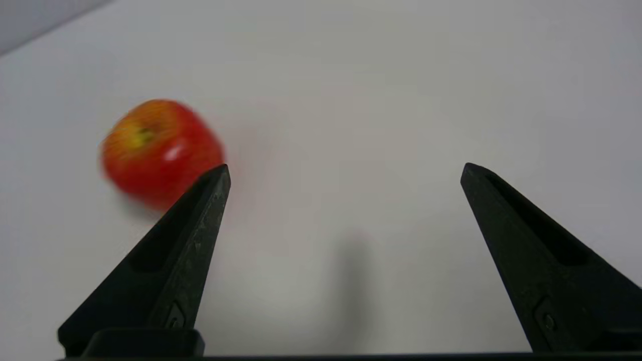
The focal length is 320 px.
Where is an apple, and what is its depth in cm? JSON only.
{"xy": [158, 145], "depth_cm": 22.3}
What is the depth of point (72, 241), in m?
0.291
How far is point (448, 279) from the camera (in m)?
0.225
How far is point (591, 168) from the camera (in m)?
0.232
